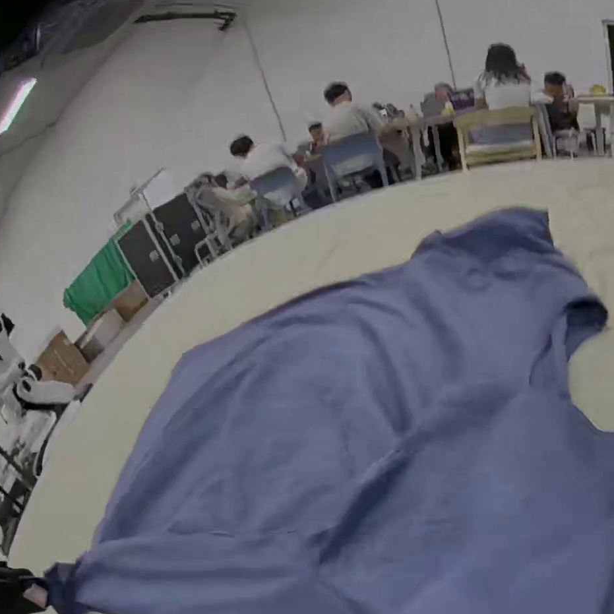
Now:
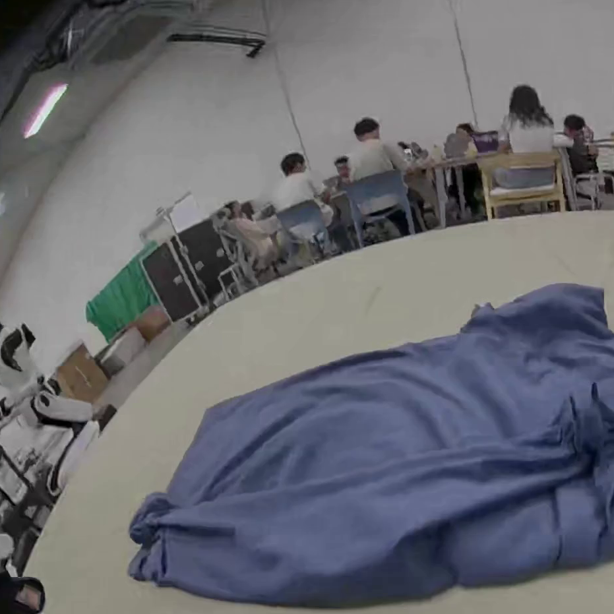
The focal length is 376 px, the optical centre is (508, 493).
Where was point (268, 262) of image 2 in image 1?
[245, 230]
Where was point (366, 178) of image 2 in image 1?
[340, 140]
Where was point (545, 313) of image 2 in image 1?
[489, 233]
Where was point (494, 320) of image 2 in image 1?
[441, 242]
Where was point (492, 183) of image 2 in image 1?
[468, 140]
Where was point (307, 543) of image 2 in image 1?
[255, 448]
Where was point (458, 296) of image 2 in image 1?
[416, 234]
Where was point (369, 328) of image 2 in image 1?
[330, 269]
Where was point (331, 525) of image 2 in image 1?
[278, 429]
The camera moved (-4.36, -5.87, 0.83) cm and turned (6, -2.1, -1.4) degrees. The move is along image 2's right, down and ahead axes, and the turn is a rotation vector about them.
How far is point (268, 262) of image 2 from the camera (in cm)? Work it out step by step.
In image 1: (245, 230)
Lens distortion: too large to triangulate
Depth ≈ 286.0 cm
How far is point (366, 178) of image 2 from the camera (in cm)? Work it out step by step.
In image 1: (340, 140)
Lens distortion: too large to triangulate
Depth ≈ 200.1 cm
